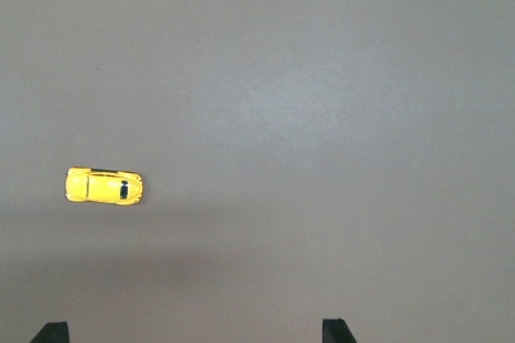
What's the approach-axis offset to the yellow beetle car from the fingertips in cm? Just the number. 41.6
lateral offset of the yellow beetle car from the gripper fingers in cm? 12.7 left
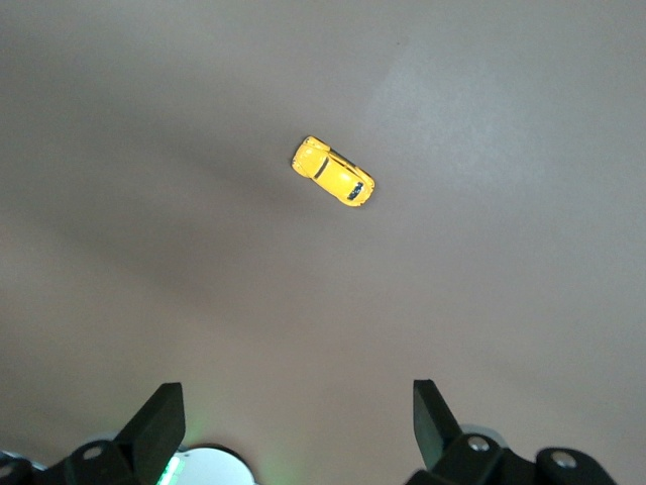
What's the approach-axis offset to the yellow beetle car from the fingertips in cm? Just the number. 31.5
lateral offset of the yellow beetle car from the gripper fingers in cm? 0.4 right
